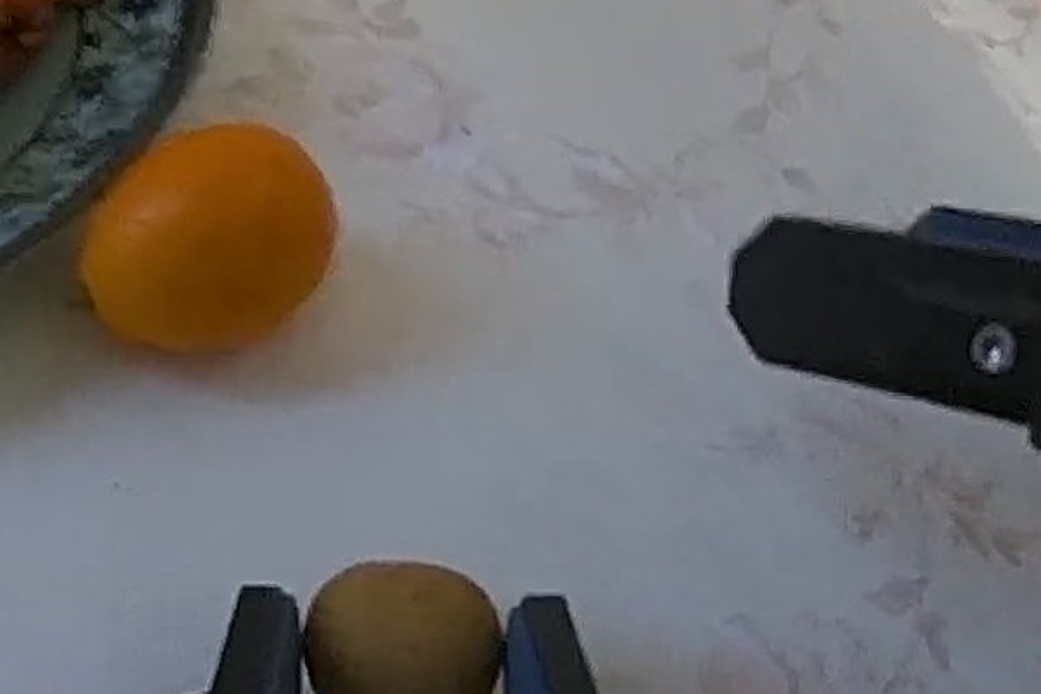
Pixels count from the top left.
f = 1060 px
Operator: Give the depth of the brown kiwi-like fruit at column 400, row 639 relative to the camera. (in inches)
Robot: 4.5 in
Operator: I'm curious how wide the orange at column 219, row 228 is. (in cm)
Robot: 3.8 cm
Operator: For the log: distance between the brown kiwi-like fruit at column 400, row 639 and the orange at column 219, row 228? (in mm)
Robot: 62 mm
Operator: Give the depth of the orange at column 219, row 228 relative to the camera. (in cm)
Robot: 14.2 cm
